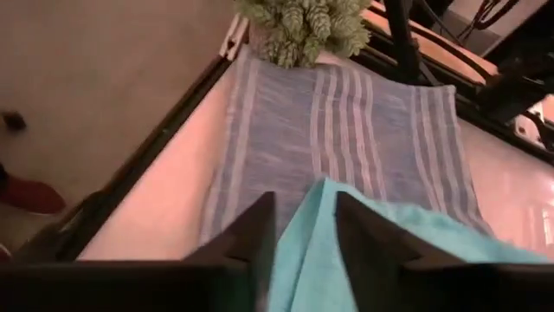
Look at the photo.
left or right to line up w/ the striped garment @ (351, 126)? right
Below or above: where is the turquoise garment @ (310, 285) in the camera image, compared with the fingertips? below
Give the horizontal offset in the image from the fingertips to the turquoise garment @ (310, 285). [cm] 1.0 to the right
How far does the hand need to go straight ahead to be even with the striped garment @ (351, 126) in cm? 18.5
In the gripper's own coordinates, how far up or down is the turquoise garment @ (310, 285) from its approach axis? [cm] 9.1 down
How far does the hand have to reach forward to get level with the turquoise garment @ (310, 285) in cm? 5.1
